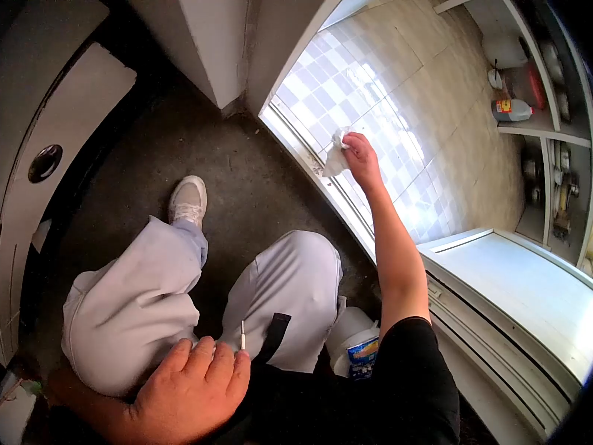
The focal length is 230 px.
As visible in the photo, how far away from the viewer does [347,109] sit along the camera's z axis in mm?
616

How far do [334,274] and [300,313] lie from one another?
0.095 meters

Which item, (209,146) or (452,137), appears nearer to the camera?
(209,146)

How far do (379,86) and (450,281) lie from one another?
64.9 centimetres

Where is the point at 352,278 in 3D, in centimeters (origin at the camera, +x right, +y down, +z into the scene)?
(19.4, 18.9, 75.4)

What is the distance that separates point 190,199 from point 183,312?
36.1cm

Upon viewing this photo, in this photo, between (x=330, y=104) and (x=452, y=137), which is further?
(x=452, y=137)

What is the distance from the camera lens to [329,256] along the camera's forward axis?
1.309 feet

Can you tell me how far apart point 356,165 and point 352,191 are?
21.3cm

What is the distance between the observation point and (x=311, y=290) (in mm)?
365

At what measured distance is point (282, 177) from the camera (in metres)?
0.625

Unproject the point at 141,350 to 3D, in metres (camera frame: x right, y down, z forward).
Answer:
(-0.147, 0.126, 0.160)

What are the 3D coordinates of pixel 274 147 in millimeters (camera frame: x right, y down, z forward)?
(-58, -205, 602)

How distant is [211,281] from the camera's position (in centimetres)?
65.3

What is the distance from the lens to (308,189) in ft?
2.166

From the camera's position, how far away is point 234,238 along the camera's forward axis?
63.5 cm

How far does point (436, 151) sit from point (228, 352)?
0.918m

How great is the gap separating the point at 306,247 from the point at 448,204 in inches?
30.90

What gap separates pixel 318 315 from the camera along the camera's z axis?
1.204ft

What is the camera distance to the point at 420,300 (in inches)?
13.06
